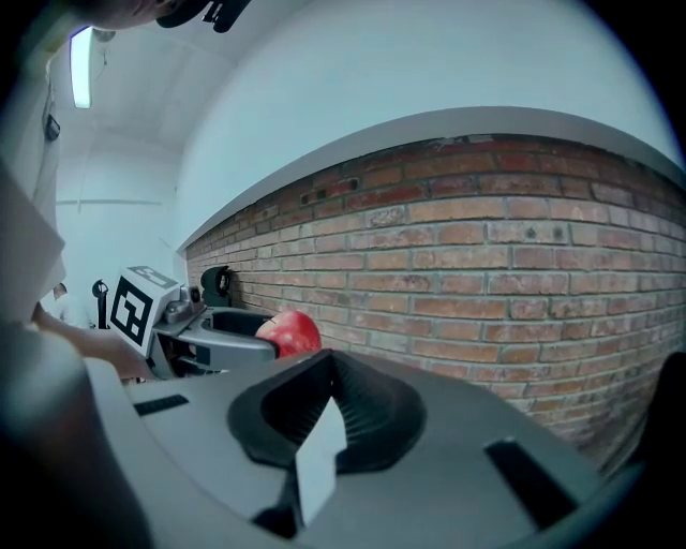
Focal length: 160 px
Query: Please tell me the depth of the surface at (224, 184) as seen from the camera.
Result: That's 23.1 inches.
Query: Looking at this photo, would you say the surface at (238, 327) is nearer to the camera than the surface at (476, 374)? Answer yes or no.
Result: yes
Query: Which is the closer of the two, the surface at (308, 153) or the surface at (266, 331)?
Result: The surface at (266, 331) is nearer the lens.
